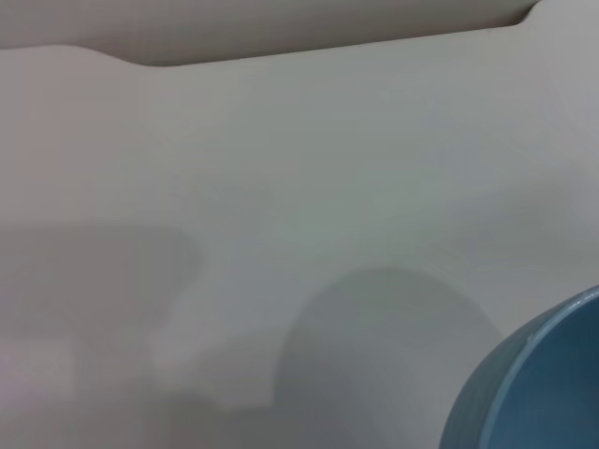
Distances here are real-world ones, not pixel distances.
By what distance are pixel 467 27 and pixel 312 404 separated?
0.349m

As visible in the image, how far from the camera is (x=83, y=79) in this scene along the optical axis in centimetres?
33.1

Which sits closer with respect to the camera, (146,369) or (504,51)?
(146,369)

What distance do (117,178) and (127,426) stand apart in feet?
0.423

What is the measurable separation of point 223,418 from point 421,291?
0.130 meters

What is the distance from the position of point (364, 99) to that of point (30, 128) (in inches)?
7.98

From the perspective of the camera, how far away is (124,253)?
291mm

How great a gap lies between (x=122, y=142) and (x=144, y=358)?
4.83 inches

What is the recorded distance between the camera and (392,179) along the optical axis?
35.3 centimetres

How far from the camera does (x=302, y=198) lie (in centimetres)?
33.0

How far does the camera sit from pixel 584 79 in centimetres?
45.2

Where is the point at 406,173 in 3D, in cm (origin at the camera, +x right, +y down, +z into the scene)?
(7.1, -3.4, 35.7)

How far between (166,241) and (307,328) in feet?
0.284

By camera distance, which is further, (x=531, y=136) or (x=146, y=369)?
(x=531, y=136)

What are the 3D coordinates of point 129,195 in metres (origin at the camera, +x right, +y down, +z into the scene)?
(-0.088, -0.017, 0.306)

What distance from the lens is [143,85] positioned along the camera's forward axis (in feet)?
1.115

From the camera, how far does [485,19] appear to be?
47.7 centimetres

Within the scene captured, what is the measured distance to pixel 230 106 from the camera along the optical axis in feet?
1.144

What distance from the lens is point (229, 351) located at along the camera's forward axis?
28.0cm

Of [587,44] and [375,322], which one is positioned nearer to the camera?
[375,322]

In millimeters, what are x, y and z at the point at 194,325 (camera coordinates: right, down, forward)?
(-49, 49, 282)
